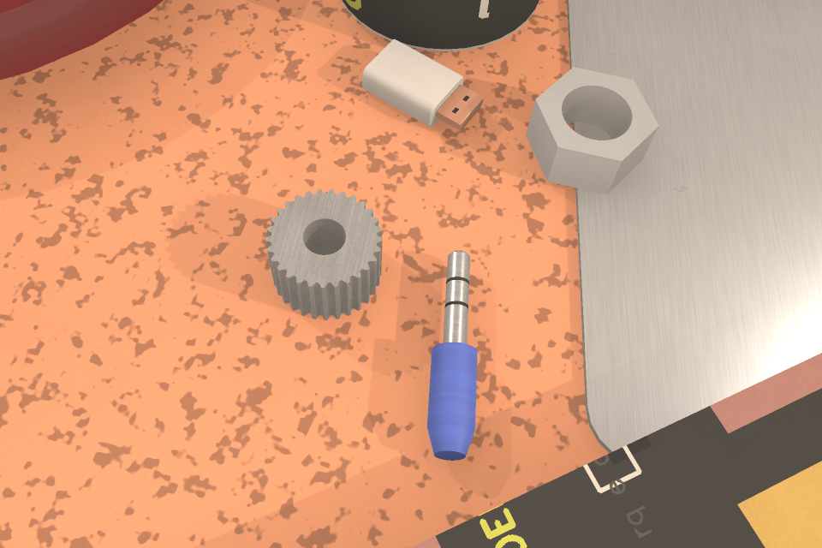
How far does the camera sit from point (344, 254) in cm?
21.3

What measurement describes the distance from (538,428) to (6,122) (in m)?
0.18

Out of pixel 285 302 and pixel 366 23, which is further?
pixel 366 23

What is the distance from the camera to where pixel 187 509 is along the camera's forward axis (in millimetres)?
198

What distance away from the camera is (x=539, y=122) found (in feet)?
0.80

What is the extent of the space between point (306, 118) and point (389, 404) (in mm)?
99

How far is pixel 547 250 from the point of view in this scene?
0.784 ft

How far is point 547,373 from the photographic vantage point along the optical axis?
0.22 meters

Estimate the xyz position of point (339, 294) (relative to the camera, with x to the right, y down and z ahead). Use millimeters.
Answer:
(-19, 5, 215)

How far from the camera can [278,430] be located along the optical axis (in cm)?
20.8

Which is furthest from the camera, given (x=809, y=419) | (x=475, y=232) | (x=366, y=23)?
(x=366, y=23)

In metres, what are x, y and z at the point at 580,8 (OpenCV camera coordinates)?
(0.060, -0.093, 0.286)

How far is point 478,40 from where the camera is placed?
10.59 inches

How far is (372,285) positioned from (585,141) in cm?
7.5

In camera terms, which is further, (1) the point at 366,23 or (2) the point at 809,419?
(1) the point at 366,23

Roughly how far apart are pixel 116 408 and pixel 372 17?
0.15 meters

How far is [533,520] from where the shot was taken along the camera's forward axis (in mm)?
178
